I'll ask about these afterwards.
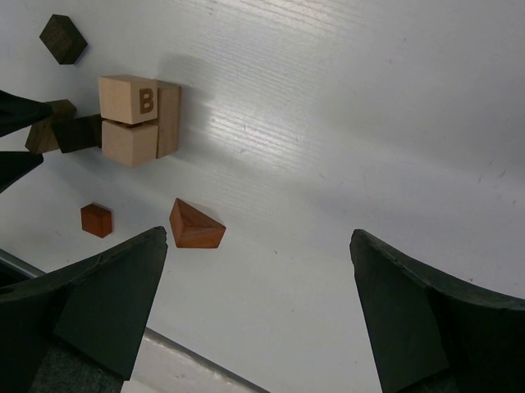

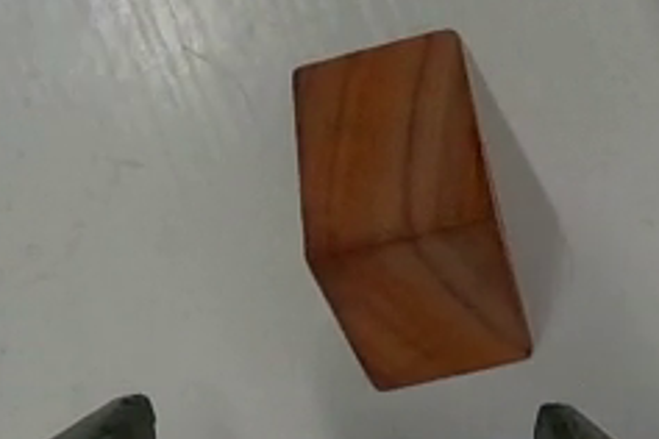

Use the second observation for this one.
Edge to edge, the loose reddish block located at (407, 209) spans 30mm.
